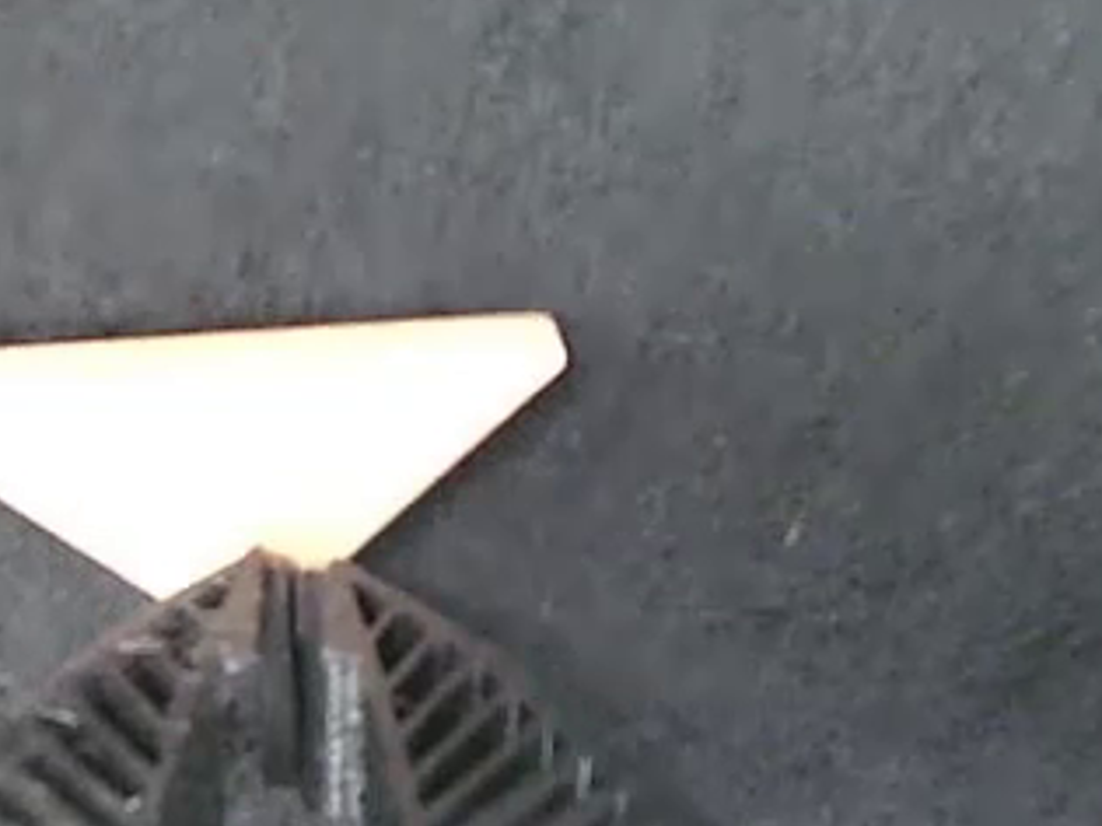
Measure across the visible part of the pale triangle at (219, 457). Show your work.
Actual span ~ 1.8 cm
Edges: (211, 330), (227, 560)
Apparent span = sqrt((227 - 211)**2 + (560 - 330)**2) = 231 px
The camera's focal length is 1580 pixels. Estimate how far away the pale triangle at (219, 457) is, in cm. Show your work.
Depth = focal length * actual span / apparent span = 1580 * 1.8 / 231 = 12.3 cm
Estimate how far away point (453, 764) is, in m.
0.102
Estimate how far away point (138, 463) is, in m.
0.116
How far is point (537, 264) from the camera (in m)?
0.113
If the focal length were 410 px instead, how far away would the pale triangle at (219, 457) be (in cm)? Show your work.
Depth = focal length * actual span / apparent span = 410 * 1.8 / 231 = 3.2 cm
